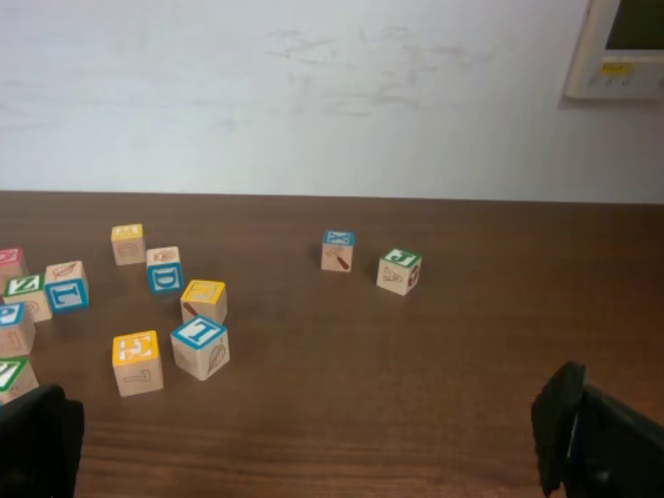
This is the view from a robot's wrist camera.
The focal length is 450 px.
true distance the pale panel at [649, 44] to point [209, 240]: 57 cm
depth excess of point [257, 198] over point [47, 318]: 25 cm
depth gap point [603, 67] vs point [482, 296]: 12 cm
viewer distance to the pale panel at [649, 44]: 56 cm
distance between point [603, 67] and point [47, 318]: 67 cm
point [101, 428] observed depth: 28 cm
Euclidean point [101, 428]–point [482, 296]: 35 cm
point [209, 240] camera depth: 51 cm
